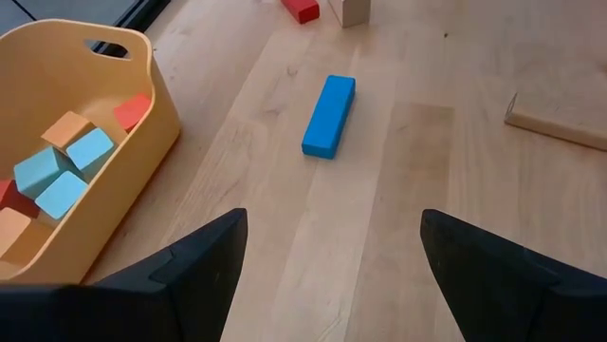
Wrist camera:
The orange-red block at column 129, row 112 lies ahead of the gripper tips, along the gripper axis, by fifteen centimetres.
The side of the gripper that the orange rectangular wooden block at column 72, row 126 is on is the left.
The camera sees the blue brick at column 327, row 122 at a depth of twenty-four centimetres.
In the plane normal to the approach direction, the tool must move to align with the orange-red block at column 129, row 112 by fifteen centimetres left and two centimetres up.
